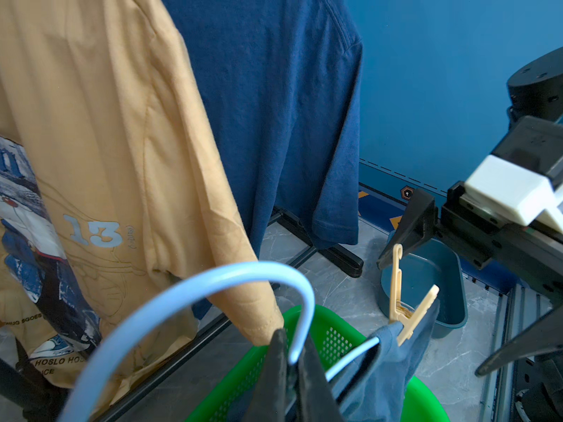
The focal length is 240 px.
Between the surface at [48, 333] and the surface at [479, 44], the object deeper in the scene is the surface at [479, 44].
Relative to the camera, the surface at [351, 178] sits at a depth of 10.5 inches.
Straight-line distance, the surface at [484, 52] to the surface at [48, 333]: 37.5 inches.
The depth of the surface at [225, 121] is 11.1 inches.
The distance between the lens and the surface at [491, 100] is 19.3 inches.
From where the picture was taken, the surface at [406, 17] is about 21.4 inches away.
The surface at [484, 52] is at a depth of 18.5 inches.
